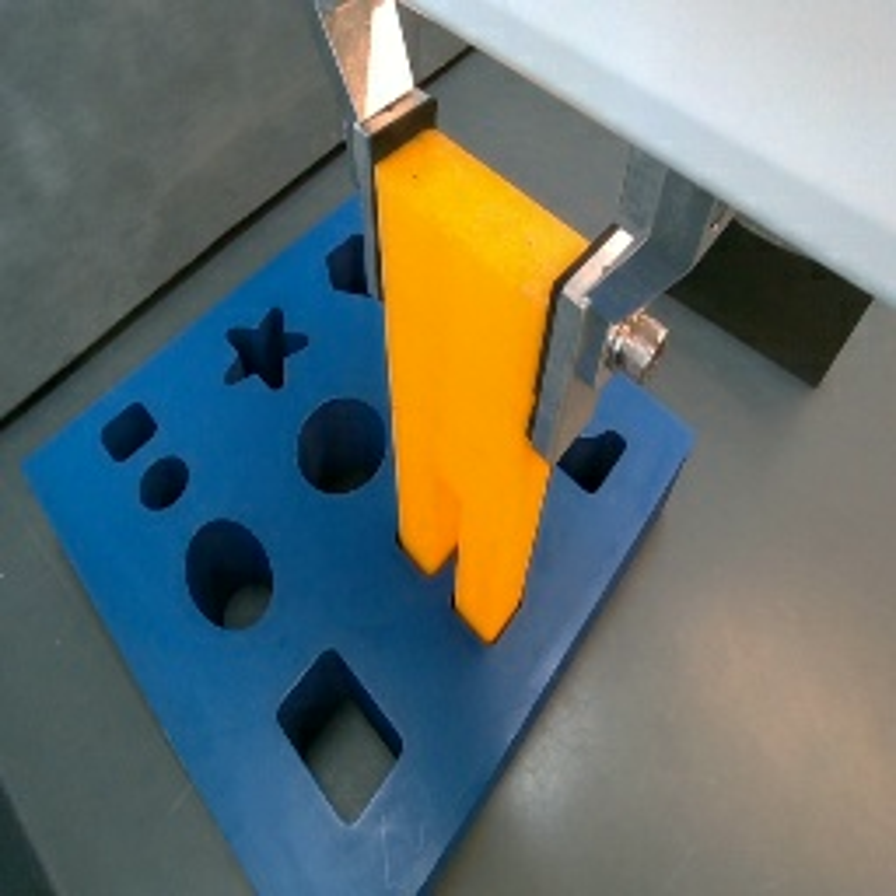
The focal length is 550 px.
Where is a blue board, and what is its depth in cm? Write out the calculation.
Pixel: (246, 463)
Edges: (91, 406), (539, 699)
Span in pixels = √((539 − 91)² + (699 − 406)²) = 535 px
Real span ≈ 23.7 cm
Distance from the camera = focal length × real span / span in pixels = 550 × 23.7 / 535 = 24.4 cm
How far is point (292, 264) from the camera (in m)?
0.32
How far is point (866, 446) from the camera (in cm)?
31.5
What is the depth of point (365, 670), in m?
0.21
